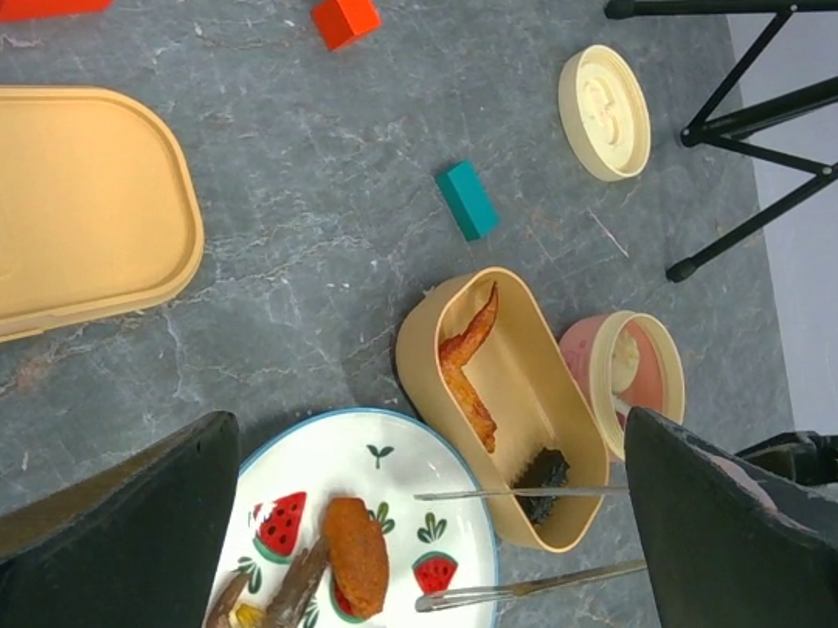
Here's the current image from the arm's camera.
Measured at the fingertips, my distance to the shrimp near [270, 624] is 22.6 centimeters.
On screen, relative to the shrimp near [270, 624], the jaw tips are higher.
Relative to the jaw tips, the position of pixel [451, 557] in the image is lower.
